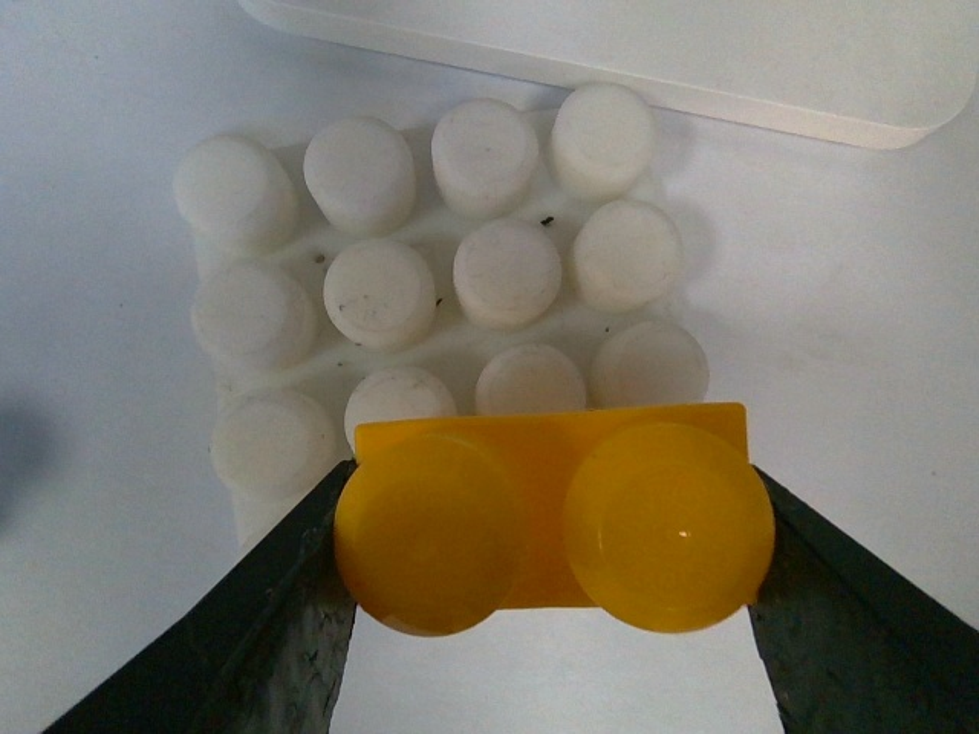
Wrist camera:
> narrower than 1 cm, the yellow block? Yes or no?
no
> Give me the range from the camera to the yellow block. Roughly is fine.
The distance from the camera to the yellow block is 8 cm.
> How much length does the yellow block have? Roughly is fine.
The longest side of the yellow block is approximately 6 cm.
